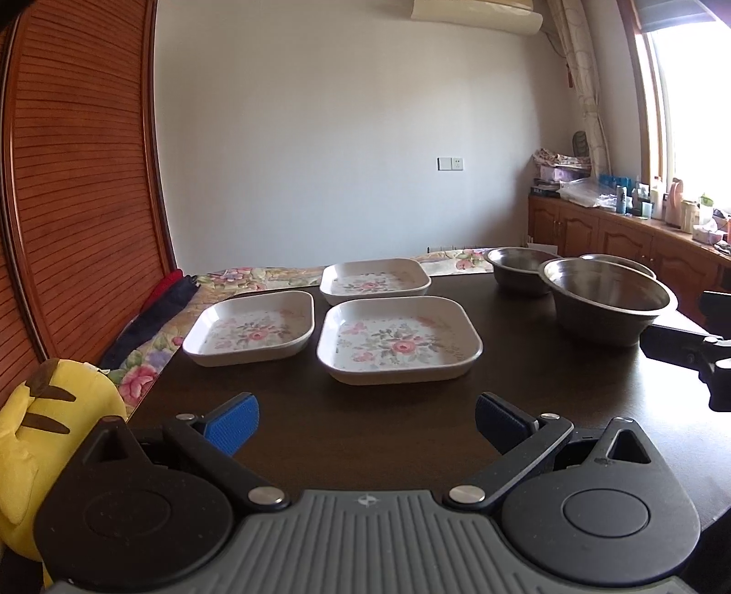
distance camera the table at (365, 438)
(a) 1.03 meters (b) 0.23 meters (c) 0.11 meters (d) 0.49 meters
(b) 0.23 meters
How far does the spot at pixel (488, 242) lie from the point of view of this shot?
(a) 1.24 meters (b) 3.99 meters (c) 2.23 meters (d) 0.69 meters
(c) 2.23 meters
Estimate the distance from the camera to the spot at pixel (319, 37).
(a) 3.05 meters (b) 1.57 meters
(b) 1.57 meters
